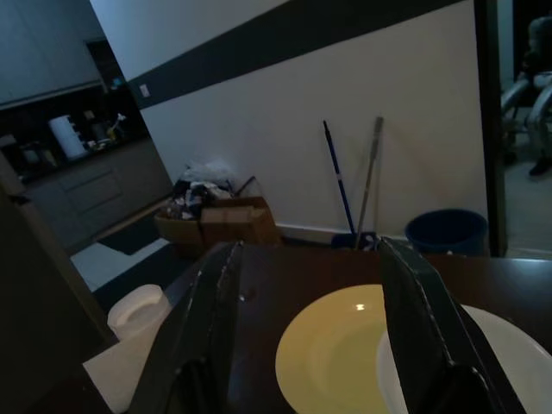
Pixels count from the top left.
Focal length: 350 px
nearest pick (pixel (291, 341), pixel (138, 392))	pixel (138, 392)
pixel (135, 313) depth value (meters)	0.46
the yellow plate depth value (meters)	0.42
